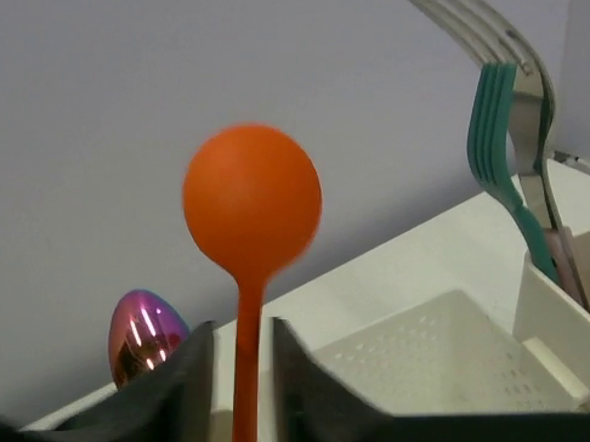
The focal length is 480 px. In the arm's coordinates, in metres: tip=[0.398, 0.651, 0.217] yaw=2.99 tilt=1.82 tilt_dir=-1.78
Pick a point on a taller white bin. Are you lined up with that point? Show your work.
Taller white bin: at (579, 340)
Where the gripper would land if it went straight down: (243, 331)
Error right in the picture ≈ 0.111 m
Error up in the picture ≈ 0.011 m
Picture right, in the arm's axes = (cos(yaw), sin(yaw)) = (cos(2.99), sin(2.99)) = (-0.989, 0.151)
Picture up, in the arm's axes = (-sin(yaw), cos(yaw)) = (-0.151, -0.989)
Move = error right * picture right + error up * picture up = 0.111 * (-0.989, 0.151) + 0.011 * (-0.151, -0.989) = (-0.111, 0.006) m
Goal = tip + move = (0.398, 0.651) + (-0.111, 0.006) = (0.287, 0.657) m
Length of the move = sqrt((-0.111)^2 + 0.006^2) = 0.111 m
Lined up (within 0.02 m)? 0.111 >= 0.02, so no
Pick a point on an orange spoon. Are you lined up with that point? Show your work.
Orange spoon: at (254, 198)
Where the gripper would land if it went straight down: (243, 331)
Error right in the picture ≈ 0.014 m
Error up in the picture ≈ 0.007 m
Picture right, in the arm's axes = (cos(yaw), sin(yaw)) = (cos(2.99), sin(2.99)) = (-0.989, 0.151)
Picture up, in the arm's axes = (-sin(yaw), cos(yaw)) = (-0.151, -0.989)
Move = error right * picture right + error up * picture up = 0.014 * (-0.989, 0.151) + 0.007 * (-0.151, -0.989) = (-0.015, -0.005) m
Goal = tip + move = (0.398, 0.651) + (-0.015, -0.005) = (0.383, 0.646) m
Length of the move = sqrt((-0.015)^2 + (-0.005)^2) = 0.016 m
Lined up (within 0.02 m)? 0.016 < 0.02, so yes
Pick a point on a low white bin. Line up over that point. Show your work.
Low white bin: at (440, 352)
Where the gripper would land if it went straight down: (243, 331)
Error right in the picture ≈ 0.080 m
Error up in the picture ≈ 0.078 m (as if seen from straight overhead; perspective puts the point's pixel below the landing spot)
Picture right, in the arm's axes = (cos(yaw), sin(yaw)) = (cos(2.99), sin(2.99)) = (-0.989, 0.151)
Picture up, in the arm's axes = (-sin(yaw), cos(yaw)) = (-0.151, -0.989)
Move = error right * picture right + error up * picture up = 0.080 * (-0.989, 0.151) + 0.078 * (-0.151, -0.989) = (-0.091, -0.065) m
Goal = tip + move = (0.398, 0.651) + (-0.091, -0.065) = (0.307, 0.586) m
Length of the move = sqrt((-0.091)^2 + (-0.065)^2) = 0.112 m
Lined up before the move (within 0.02 m)? 0.112 >= 0.02, so no
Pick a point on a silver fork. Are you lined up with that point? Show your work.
Silver fork: at (535, 90)
Where the gripper would land if it went straight down: (243, 331)
Error right in the picture ≈ 0.105 m
Error up in the picture ≈ 0.046 m
Picture right, in the arm's axes = (cos(yaw), sin(yaw)) = (cos(2.99), sin(2.99)) = (-0.989, 0.151)
Picture up, in the arm's axes = (-sin(yaw), cos(yaw)) = (-0.151, -0.989)
Move = error right * picture right + error up * picture up = 0.105 * (-0.989, 0.151) + 0.046 * (-0.151, -0.989) = (-0.111, -0.030) m
Goal = tip + move = (0.398, 0.651) + (-0.111, -0.030) = (0.287, 0.621) m
Length of the move = sqrt((-0.111)^2 + (-0.030)^2) = 0.115 m
Lined up (within 0.02 m)? 0.115 >= 0.02, so no
